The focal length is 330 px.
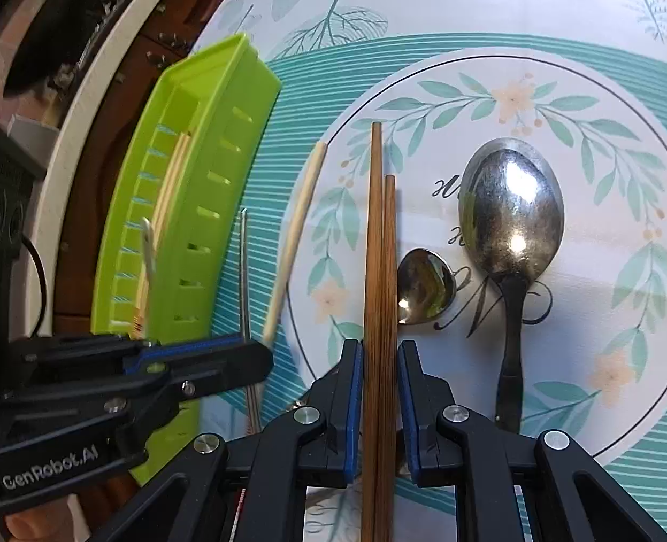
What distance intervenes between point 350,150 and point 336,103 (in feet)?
0.113

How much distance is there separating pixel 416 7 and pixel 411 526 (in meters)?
0.281

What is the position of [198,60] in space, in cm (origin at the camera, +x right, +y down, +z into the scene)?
(-10.1, -14.7, 18.5)

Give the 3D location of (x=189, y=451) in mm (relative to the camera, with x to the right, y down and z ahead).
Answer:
(-37, 43, 66)

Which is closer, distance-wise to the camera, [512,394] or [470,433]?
[470,433]

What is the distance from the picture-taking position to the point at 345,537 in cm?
13.2

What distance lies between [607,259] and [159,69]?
0.551 m

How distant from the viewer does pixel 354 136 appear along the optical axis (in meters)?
0.156

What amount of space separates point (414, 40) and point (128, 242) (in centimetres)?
24.7

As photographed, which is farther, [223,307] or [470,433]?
[223,307]

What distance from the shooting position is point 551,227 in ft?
0.307

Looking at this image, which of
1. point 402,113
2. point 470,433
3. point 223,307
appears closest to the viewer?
point 470,433

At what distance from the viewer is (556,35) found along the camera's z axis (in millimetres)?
103

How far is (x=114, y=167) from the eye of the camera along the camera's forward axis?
0.371 meters

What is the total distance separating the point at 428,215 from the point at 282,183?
86mm

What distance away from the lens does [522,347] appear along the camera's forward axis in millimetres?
105

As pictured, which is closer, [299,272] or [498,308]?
[498,308]

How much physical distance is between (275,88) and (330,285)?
13.4cm

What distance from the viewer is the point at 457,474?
64 mm

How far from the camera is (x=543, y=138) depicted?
0.107 m

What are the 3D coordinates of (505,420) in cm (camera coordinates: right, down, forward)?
(5.9, 5.4, 9.6)

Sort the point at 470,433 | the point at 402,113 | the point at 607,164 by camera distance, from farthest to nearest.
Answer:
the point at 402,113 > the point at 607,164 > the point at 470,433

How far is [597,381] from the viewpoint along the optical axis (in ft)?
0.285
